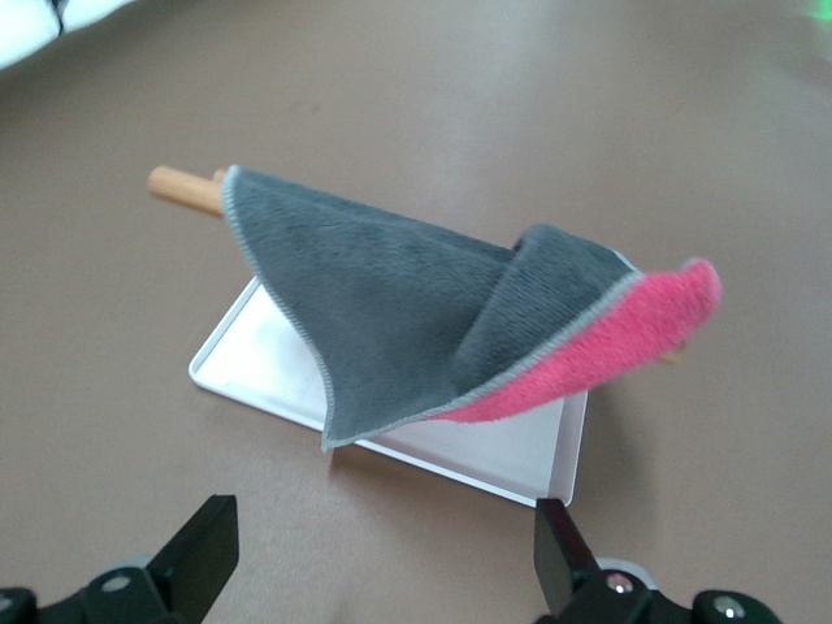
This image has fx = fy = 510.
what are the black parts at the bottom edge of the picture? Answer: the gripper's fingers
in my own camera frame should I move up or down so I'm pointing straight at the tray at [281, 359] Answer: up
Relative to the gripper, how far over to the left or right is the cloth at [402, 304]? Measure in inches. Answer: right by 0.1
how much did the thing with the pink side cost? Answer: can't tell from the photo
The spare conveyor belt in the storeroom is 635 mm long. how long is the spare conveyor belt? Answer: The spare conveyor belt is 635 mm long.
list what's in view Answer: grey and pink cloth, wooden rods, white tray, black gripper fingers
How far ahead along the tool axis is the cloth at [402, 304] from the TCP? Measure in inches. Answer: 2.4
